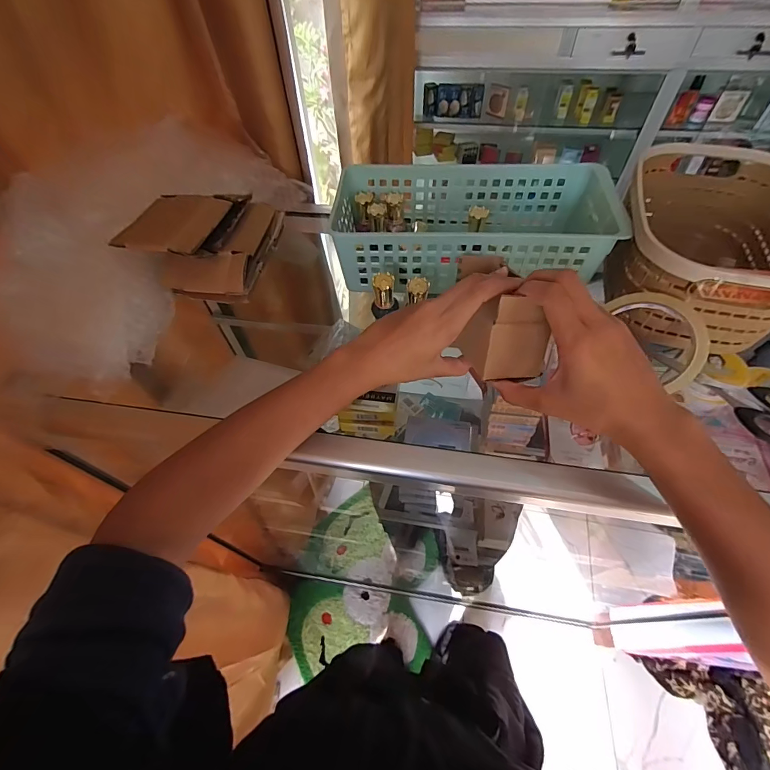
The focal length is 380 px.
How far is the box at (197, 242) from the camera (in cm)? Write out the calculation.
Opposite edges: (109, 242), (277, 242)
Actual size ≈ 19.7 cm
Size in the image = 277 - 109 = 168 px
Depth = focal length * actual size / size in the image = 380 * 19.7 / 168 = 44.6 cm
